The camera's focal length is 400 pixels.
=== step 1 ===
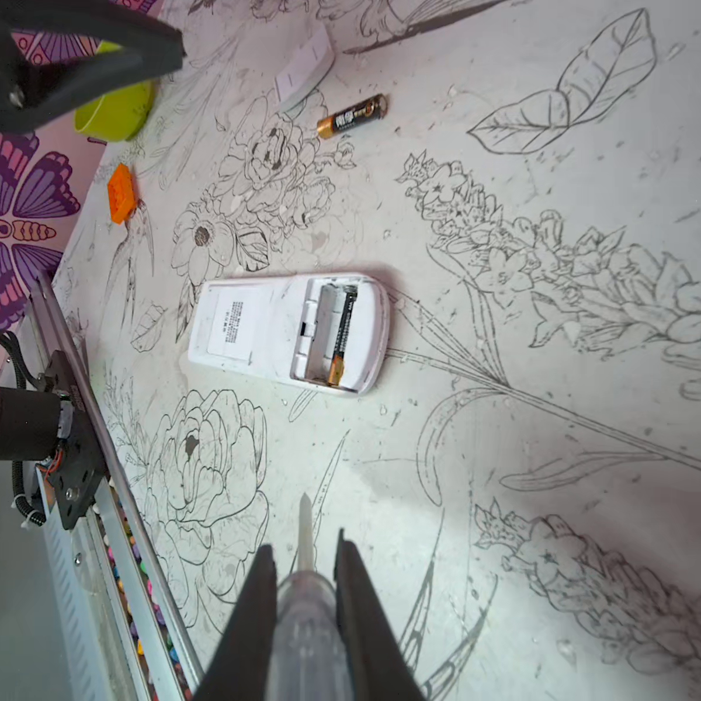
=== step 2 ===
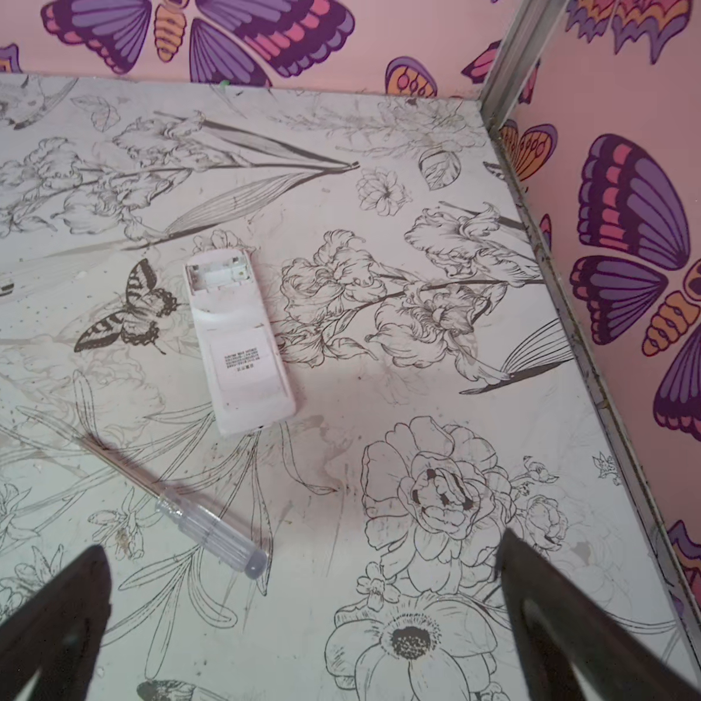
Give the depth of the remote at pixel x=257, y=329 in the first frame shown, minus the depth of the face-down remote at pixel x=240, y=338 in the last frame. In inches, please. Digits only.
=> -2.7
